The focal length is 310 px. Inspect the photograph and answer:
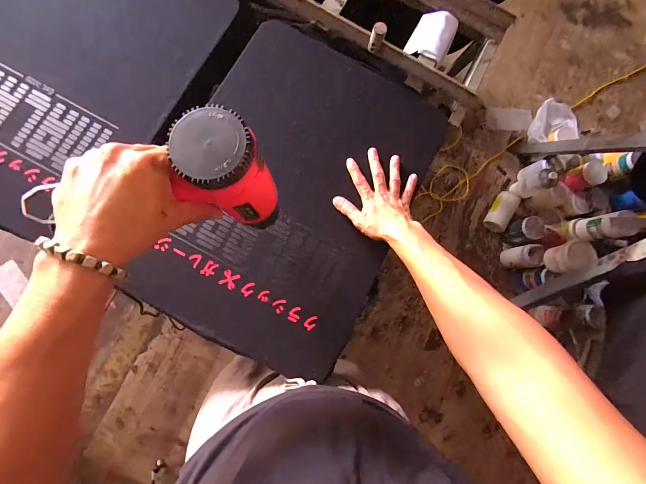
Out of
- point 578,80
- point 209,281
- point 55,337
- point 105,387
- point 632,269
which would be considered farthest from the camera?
point 578,80

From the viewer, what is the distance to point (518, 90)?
142.2 centimetres

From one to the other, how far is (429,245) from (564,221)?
1.221 metres

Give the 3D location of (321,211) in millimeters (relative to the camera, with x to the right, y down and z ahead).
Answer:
(-2, -54, 545)

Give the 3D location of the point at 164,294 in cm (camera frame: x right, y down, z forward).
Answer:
(-26.4, 8.8, 52.0)

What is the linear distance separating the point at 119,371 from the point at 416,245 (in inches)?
51.91

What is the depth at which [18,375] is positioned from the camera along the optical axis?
216mm

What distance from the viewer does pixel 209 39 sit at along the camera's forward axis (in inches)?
23.04

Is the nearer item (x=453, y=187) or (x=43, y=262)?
(x=43, y=262)

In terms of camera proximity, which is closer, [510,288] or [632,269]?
[632,269]

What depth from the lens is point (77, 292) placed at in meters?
0.234

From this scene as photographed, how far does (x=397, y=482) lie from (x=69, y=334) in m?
0.287

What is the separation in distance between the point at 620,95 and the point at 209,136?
196.1 cm

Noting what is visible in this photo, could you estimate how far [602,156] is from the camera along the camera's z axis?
118.7cm

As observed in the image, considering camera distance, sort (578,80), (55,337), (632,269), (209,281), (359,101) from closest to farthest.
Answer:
1. (55,337)
2. (209,281)
3. (359,101)
4. (632,269)
5. (578,80)

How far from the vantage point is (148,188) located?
259 millimetres

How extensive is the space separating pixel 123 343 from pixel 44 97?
101.8 cm

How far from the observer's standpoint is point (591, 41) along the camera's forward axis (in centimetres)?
142.5

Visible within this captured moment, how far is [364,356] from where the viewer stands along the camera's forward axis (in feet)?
4.566

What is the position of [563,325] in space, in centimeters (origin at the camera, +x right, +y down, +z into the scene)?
(102.0, 35.3, 132.0)

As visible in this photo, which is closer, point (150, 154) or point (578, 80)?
point (150, 154)

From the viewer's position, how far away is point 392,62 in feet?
1.949

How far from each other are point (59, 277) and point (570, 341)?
1683mm
